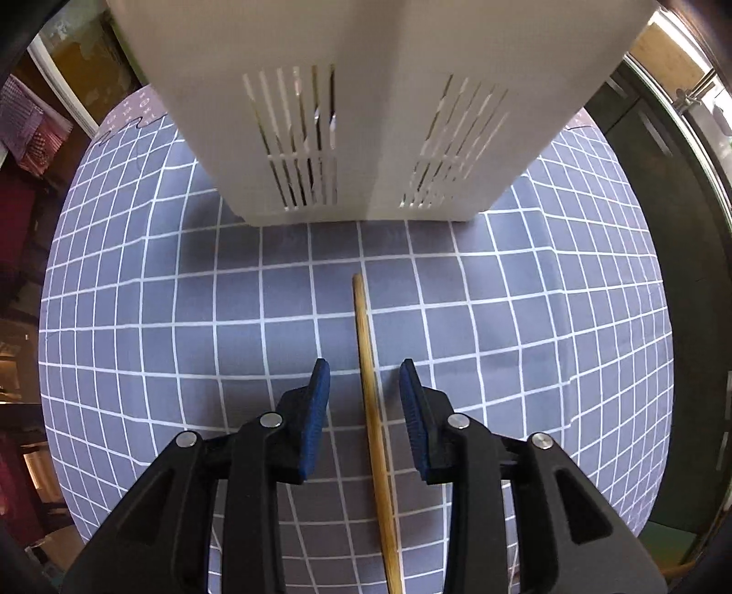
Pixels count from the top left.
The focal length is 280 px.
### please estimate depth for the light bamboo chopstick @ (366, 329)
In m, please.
About 0.135 m

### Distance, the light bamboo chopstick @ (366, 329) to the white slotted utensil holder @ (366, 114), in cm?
About 9.5 cm

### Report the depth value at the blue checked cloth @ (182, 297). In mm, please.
About 132 mm

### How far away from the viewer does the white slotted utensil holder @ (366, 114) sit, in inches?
About 2.8 in

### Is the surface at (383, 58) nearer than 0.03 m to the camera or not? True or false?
False

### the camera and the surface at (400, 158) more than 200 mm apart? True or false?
False

